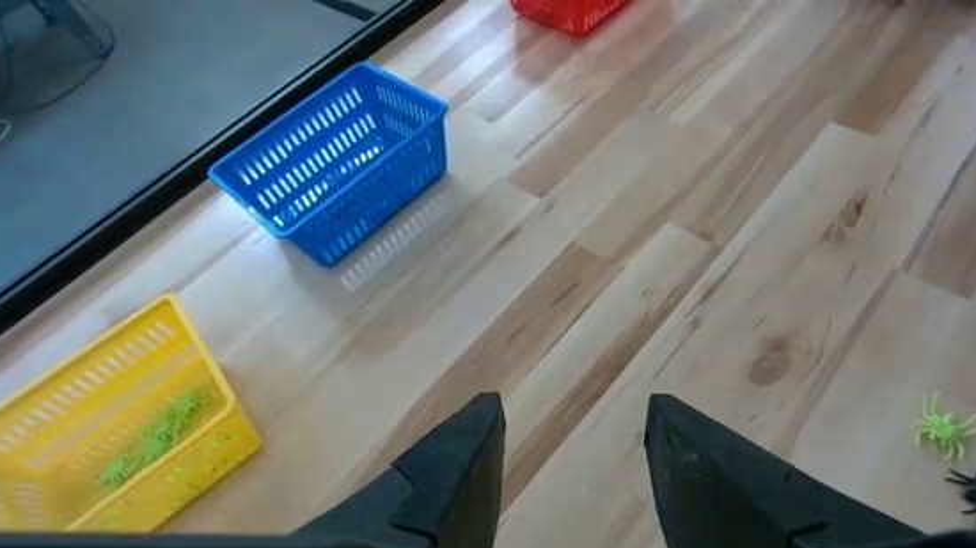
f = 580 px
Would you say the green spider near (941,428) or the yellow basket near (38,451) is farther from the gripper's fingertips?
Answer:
The yellow basket
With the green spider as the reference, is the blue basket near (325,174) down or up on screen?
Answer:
Up
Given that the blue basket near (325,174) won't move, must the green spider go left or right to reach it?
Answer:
Left
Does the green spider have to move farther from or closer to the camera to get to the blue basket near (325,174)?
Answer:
Farther
